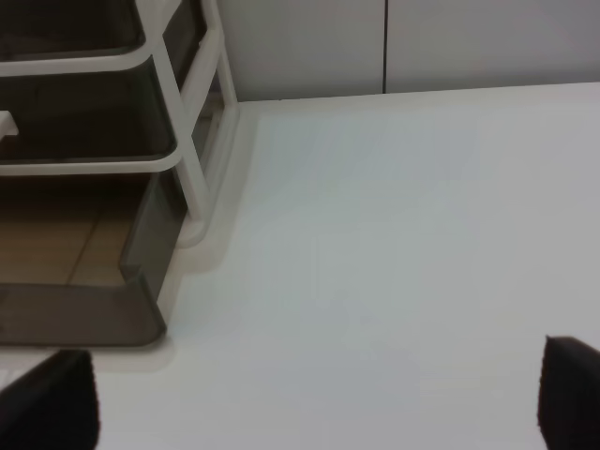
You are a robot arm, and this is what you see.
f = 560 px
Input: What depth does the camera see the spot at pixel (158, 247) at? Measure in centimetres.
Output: 48.1 cm
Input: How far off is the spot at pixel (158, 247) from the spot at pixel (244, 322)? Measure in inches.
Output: 3.8 in
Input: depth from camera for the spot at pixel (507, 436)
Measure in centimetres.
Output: 37.5 cm
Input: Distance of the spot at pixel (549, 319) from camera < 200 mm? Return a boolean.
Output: false
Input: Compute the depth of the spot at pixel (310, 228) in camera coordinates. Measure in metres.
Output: 0.532 m
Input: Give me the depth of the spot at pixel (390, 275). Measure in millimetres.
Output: 480 mm
